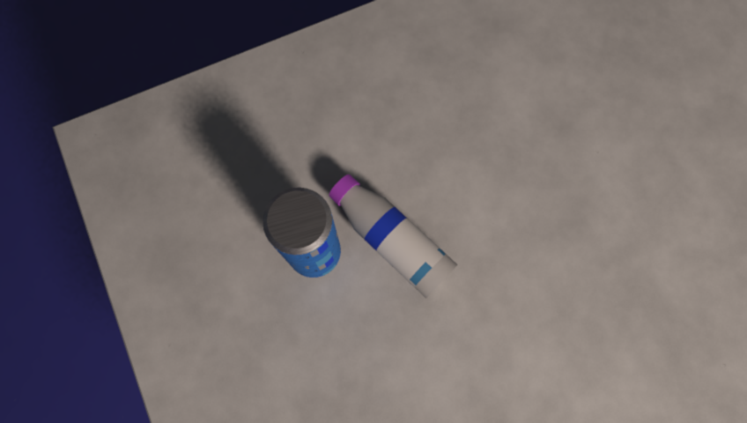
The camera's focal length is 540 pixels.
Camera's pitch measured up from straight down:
15 deg
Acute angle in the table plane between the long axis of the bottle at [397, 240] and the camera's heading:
47 deg
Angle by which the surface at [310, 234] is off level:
0 deg
